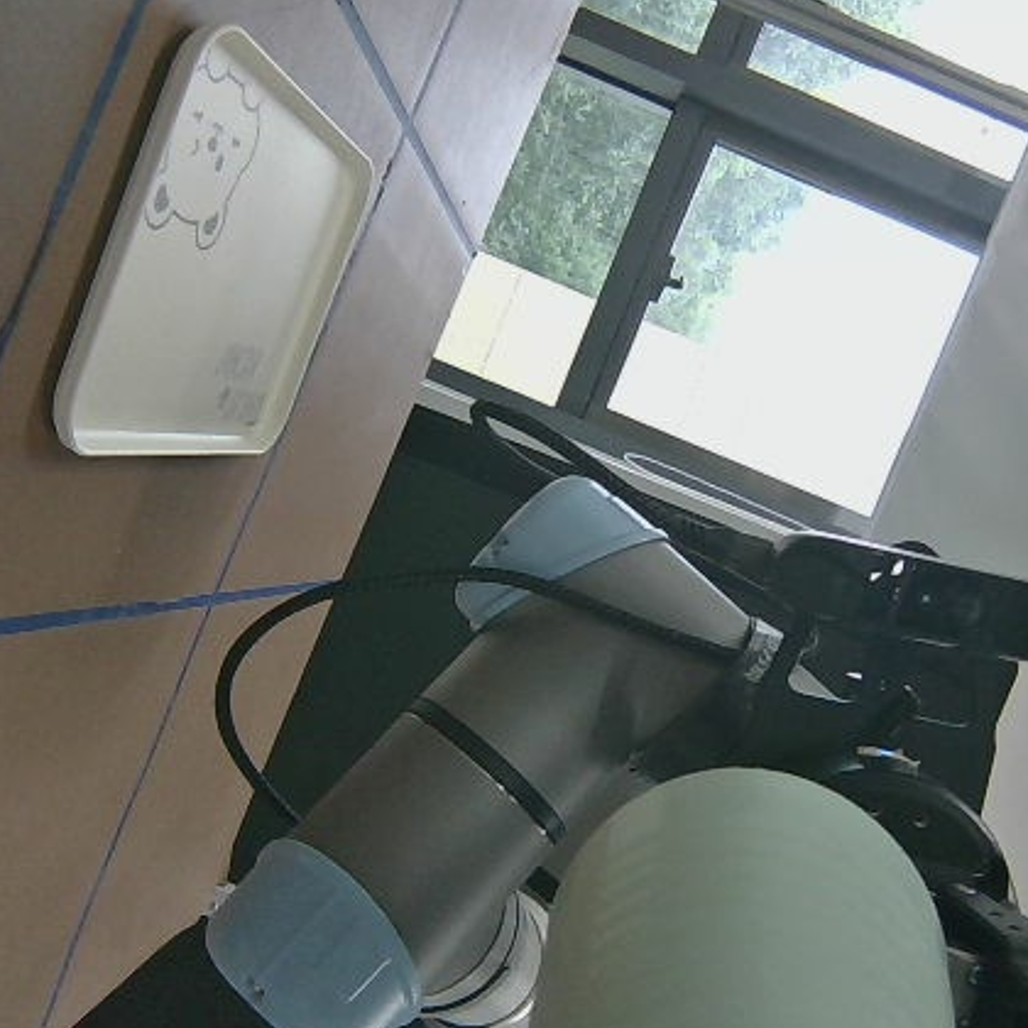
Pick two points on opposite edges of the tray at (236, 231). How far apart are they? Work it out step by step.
Actual size ~ 22.5 cm
Edge pixels: (153, 454), (291, 79)
Size in pixels = sqrt((291 - 153)**2 + (454 - 79)**2) = 400 px
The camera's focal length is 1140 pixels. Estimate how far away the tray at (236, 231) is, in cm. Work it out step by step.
Distance from the camera = focal length * actual size / size in pixels = 1140 * 22.5 / 400 = 64.1 cm
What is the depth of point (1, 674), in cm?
60.1
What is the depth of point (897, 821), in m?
0.321
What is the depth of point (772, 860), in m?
0.168
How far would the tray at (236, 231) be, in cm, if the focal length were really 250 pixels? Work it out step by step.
Distance from the camera = focal length * actual size / size in pixels = 250 * 22.5 / 400 = 14.1 cm
